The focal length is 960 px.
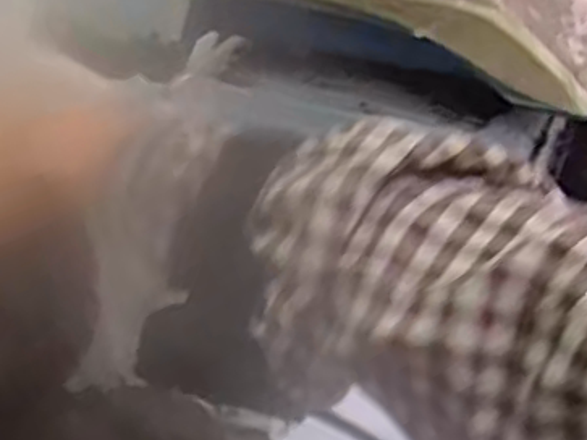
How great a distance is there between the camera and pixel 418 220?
29.3 cm

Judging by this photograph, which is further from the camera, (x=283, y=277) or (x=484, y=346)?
(x=283, y=277)

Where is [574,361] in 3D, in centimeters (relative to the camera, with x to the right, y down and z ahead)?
(7.2, 3.6, 24.6)

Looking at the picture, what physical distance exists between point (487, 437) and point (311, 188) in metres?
0.091

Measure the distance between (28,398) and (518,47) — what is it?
407mm

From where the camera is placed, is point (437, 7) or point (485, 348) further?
point (437, 7)

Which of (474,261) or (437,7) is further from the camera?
(437,7)

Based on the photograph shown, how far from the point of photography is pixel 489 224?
0.292m

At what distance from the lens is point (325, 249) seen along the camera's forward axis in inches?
11.47

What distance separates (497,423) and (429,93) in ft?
1.639

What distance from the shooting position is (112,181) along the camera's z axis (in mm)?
337

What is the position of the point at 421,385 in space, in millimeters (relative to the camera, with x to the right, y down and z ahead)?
(38, 49, 283)

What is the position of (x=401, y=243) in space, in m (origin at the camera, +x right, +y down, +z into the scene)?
(0.033, 0.007, 0.287)

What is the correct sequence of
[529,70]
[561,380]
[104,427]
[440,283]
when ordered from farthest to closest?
[529,70]
[104,427]
[440,283]
[561,380]

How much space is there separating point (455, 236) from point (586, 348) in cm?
5.7

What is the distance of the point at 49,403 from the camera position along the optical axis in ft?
1.959

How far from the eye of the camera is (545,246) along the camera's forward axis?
10.36 inches

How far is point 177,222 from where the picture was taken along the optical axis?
0.326 meters

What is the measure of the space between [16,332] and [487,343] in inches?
16.54

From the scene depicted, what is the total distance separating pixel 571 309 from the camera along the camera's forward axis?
0.253 meters

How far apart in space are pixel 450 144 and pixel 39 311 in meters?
0.386

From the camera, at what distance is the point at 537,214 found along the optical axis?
29.0cm

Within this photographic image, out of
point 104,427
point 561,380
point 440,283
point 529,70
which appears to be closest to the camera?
point 561,380
